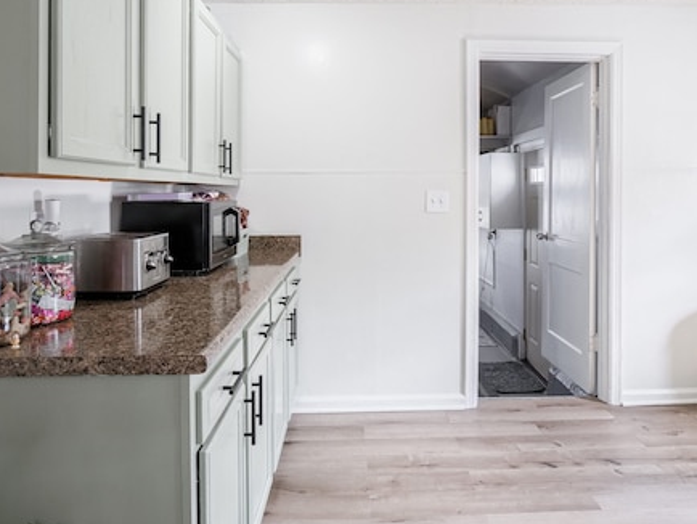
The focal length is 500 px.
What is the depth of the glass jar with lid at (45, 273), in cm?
136.3
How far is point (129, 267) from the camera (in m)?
1.63
